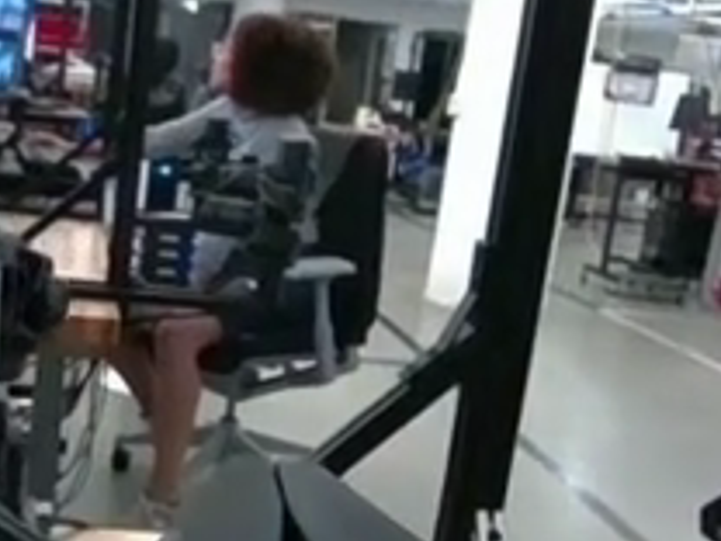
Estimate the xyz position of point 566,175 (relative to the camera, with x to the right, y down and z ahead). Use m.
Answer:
(0.129, -0.061, 0.757)

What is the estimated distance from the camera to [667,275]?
621.5cm

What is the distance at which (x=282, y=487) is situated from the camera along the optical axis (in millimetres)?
97

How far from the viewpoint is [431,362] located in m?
0.78

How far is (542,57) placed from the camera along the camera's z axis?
28.98 inches

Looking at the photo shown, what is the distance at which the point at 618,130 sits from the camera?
582.8 centimetres

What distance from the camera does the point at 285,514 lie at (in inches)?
3.55

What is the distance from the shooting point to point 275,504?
0.305ft

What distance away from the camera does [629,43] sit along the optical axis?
18.682 feet

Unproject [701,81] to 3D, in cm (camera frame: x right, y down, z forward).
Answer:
(160.0, -89.8, 573.2)

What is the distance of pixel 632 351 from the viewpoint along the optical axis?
5.54 m

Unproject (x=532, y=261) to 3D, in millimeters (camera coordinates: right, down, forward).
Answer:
(109, -5, 766)

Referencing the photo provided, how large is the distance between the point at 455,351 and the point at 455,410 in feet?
0.15
